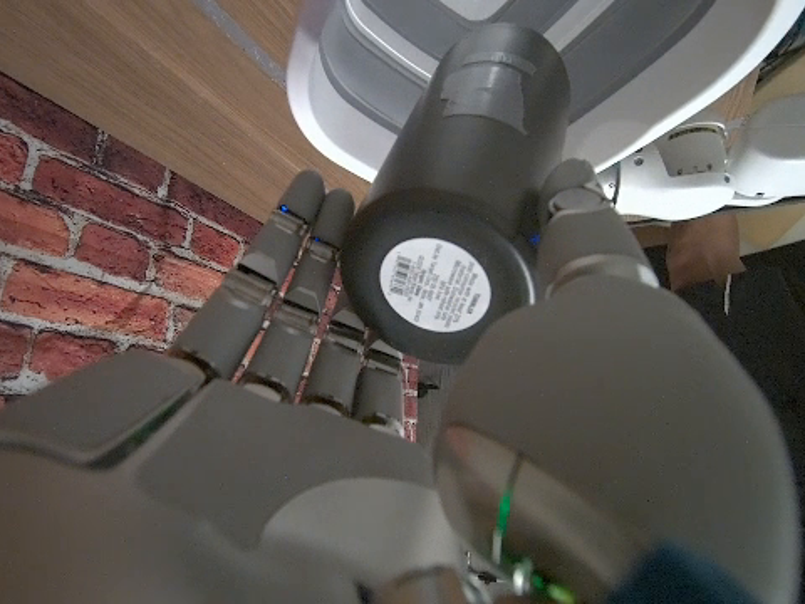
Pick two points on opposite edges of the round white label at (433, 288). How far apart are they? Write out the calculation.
True size ≈ 2.7 cm
Edges: (421, 327), (449, 243)
Apparent size = √((449 − 421)² + (327 − 243)²) = 89 px
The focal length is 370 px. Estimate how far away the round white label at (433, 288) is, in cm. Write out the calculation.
Depth = focal length × true size / apparent size = 370 × 2.7 / 89 = 11.2 cm
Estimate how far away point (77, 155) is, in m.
0.50
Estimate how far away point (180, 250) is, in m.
0.58
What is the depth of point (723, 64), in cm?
20.9
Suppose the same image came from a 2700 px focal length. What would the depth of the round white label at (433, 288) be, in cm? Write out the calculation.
Depth = focal length × true size / apparent size = 2700 × 2.7 / 89 = 81.9 cm
